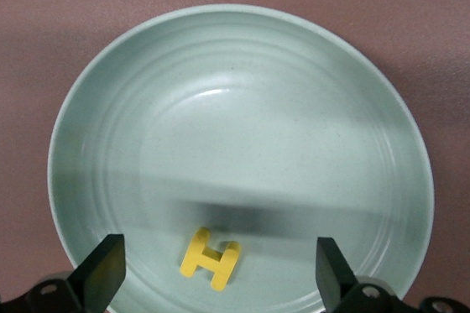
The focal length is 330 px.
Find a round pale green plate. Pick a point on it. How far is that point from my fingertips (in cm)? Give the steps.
Where the fingertips would meet: pixel (221, 253), depth ≈ 16.4 cm
Round pale green plate: pixel (234, 120), depth ≈ 18.0 cm
Ahead = object depth − fingertip depth = 18.0 − 16.4 = 1.6 cm
Right of the fingertips ≈ 0.6 cm
Down from the fingertips ≈ -6.8 cm
Distance = √(ahead² + right² + down²) = √(1.6² + 0.6² + (-6.8)²) = 7.0 cm
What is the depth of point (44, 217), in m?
0.219
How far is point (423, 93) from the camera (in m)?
0.166
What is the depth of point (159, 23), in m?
0.151
